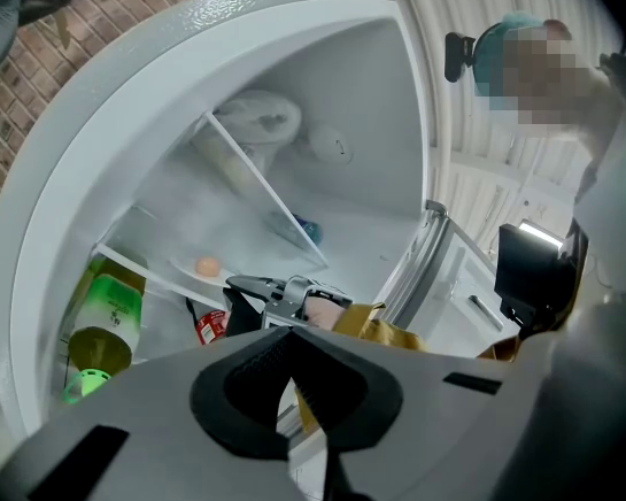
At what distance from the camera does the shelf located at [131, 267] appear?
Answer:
~14.2 centimetres.
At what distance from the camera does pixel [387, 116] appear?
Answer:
~23.5 centimetres.
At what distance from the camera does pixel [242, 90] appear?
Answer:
~23.6 centimetres.
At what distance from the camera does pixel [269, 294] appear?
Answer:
~23.7 centimetres.
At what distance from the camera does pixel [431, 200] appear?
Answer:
~39.6 centimetres.
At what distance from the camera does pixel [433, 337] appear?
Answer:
~31.1 centimetres.
